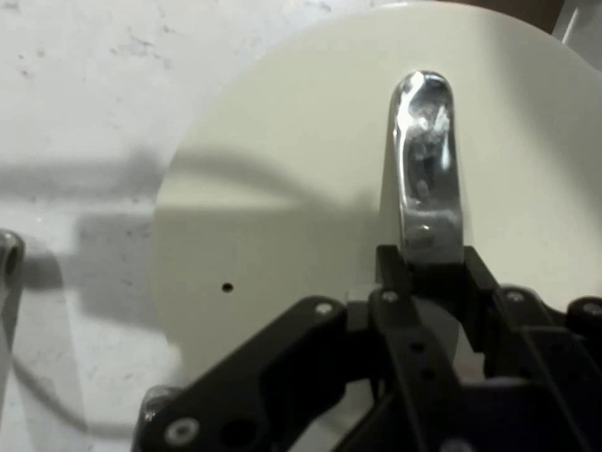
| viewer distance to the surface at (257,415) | 8.7 centimeters |
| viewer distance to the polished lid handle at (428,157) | 15.0 centimeters |
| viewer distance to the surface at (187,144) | 16.0 centimeters |
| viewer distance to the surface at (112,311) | 20.8 centimeters |
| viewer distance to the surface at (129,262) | 20.3 centimeters |
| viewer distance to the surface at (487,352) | 12.8 centimeters |
